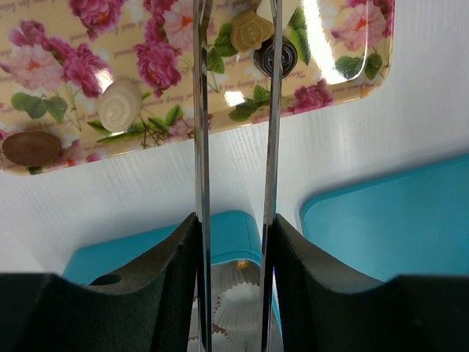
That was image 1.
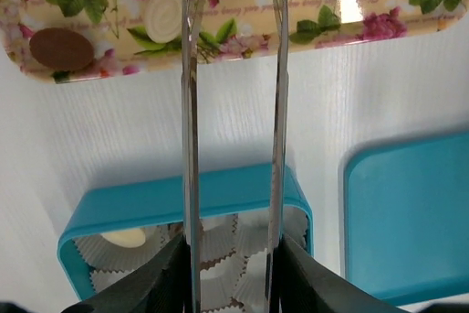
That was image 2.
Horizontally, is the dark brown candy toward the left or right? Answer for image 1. left
